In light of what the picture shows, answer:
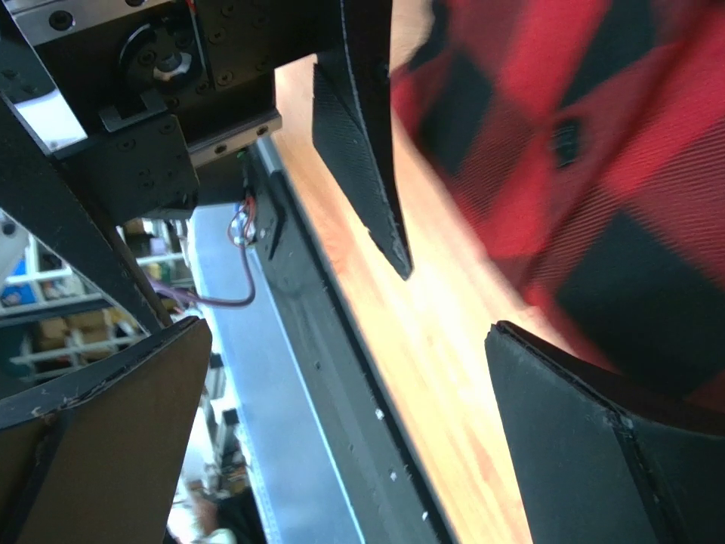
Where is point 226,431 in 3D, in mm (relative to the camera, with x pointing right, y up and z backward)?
(-240, -282, -852)

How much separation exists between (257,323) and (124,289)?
1.548ft

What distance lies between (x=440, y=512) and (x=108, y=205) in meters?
0.265

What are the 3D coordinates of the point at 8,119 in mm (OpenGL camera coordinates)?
(-87, 38, -116)

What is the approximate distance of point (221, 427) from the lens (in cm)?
86.6

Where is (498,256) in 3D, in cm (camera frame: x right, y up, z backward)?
(6.1, 0.7, -22.2)

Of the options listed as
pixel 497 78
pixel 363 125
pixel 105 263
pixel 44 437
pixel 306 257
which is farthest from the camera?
pixel 306 257

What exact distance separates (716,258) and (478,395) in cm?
13.5

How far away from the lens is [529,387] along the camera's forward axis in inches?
4.49

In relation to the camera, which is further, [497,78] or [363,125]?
[497,78]

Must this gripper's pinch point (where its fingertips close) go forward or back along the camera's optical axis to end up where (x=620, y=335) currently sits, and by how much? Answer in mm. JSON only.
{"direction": "forward", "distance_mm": 24}

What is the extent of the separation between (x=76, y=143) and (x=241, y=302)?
0.518 meters

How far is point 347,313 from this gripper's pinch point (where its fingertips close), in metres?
0.235

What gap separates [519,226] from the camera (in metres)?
0.207

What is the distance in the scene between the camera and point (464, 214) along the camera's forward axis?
0.779 feet

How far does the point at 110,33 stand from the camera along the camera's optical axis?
0.143 metres

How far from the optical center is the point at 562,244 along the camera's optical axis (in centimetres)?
18.9

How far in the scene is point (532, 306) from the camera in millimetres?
209

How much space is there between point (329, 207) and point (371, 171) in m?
0.200

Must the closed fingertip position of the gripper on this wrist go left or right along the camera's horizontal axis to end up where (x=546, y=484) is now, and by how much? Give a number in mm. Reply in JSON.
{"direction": "right", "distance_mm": 44}

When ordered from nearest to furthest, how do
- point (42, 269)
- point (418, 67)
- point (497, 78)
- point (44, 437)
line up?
point (44, 437), point (497, 78), point (418, 67), point (42, 269)

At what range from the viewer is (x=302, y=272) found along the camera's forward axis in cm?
44.6

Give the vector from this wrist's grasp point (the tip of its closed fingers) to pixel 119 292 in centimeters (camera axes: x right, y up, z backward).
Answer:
(-7.2, 1.0, -0.1)

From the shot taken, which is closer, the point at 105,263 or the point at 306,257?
the point at 105,263

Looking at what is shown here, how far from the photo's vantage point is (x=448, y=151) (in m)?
0.241

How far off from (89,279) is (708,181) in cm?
18.5
